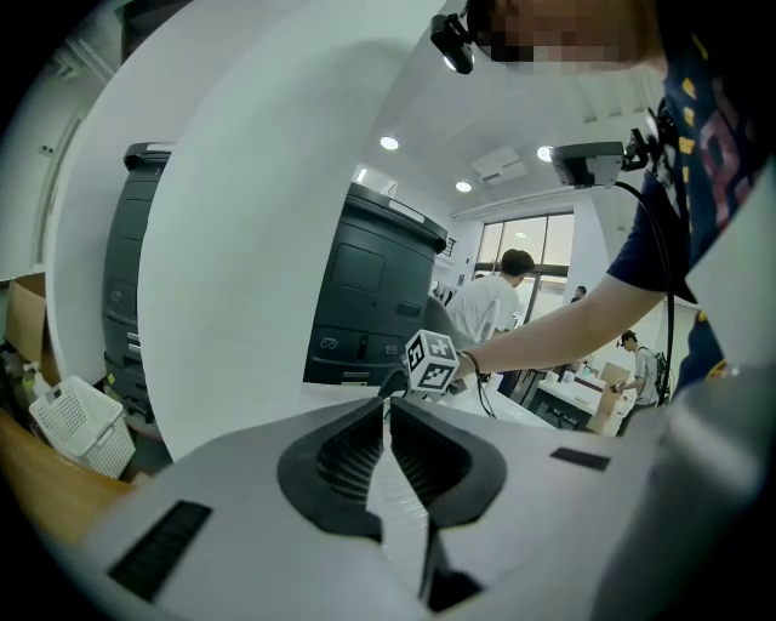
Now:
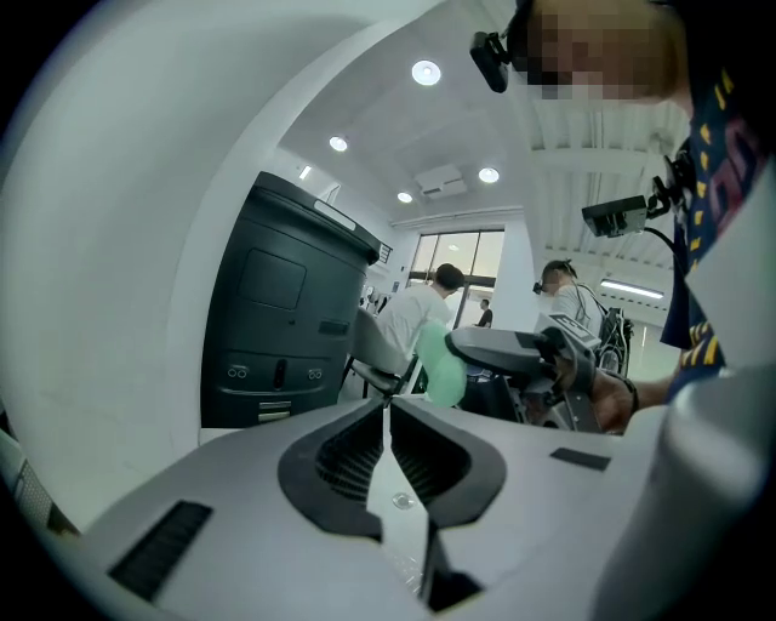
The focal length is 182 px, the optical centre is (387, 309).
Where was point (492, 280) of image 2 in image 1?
[565, 269]
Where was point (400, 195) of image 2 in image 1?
[459, 185]
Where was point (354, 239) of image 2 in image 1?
[424, 231]
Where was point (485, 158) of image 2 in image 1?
[540, 136]
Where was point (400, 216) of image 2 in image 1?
[461, 206]
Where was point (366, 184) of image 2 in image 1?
[423, 179]
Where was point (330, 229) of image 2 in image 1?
[401, 224]
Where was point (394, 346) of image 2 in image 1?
[463, 331]
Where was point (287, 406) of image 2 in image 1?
[366, 377]
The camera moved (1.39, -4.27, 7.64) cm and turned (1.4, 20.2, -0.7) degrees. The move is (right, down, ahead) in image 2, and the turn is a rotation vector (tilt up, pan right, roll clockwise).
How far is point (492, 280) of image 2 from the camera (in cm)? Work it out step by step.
In image 1: (565, 269)
Lens distortion: too large to triangulate
Depth by eye ≈ 502.2 cm
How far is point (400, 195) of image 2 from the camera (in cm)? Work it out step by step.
In image 1: (459, 185)
Lens distortion: too large to triangulate
Depth by eye ≈ 587.1 cm
